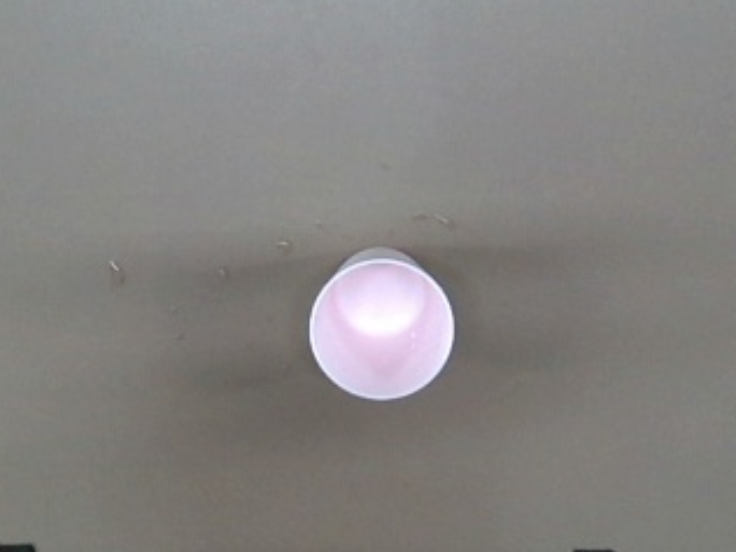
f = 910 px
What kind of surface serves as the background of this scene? A plain grey surface
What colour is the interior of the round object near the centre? The interior appears pale pink to white.
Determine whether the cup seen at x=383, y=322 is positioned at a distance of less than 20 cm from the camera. no
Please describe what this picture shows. The picture shows a pale, empty-looking cup viewed from above on a plain surface that has a few small marks or scratches.
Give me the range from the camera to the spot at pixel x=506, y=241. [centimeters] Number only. 56
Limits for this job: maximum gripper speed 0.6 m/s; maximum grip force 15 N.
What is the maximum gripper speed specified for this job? 0.6 m/s
